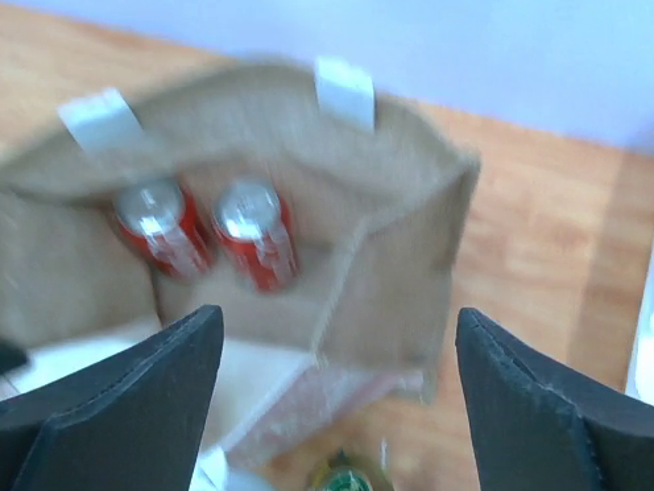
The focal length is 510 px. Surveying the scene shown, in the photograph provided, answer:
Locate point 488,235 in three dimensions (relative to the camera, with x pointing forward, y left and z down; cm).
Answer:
(53.7, -17.2, -1.1)

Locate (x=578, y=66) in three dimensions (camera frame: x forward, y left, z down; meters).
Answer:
(0.514, -0.260, -0.185)

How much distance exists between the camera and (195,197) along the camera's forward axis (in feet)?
1.481

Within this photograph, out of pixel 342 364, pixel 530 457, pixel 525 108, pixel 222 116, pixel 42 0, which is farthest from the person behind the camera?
pixel 42 0

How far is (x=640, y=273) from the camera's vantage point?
508 mm

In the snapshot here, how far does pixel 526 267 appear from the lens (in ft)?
1.700

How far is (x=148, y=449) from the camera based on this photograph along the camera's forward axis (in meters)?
0.100

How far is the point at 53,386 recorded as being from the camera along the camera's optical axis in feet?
0.303

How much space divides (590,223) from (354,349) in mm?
378

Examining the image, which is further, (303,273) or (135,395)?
(303,273)

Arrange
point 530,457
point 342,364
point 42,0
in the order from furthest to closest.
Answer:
1. point 42,0
2. point 342,364
3. point 530,457

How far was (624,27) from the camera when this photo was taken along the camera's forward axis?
1.509 feet

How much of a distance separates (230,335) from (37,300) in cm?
17.2

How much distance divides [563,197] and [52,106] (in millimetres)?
615

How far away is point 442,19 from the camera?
1.714ft

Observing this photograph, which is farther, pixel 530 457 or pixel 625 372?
pixel 625 372

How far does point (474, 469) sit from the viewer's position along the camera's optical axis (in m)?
0.432

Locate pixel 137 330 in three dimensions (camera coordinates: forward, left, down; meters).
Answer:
(0.439, 0.158, 0.071)

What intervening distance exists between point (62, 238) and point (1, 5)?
0.529m

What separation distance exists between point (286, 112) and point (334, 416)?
0.225 metres

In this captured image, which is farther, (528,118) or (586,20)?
(528,118)

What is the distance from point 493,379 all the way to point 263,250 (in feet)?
1.107

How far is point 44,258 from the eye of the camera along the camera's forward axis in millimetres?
378
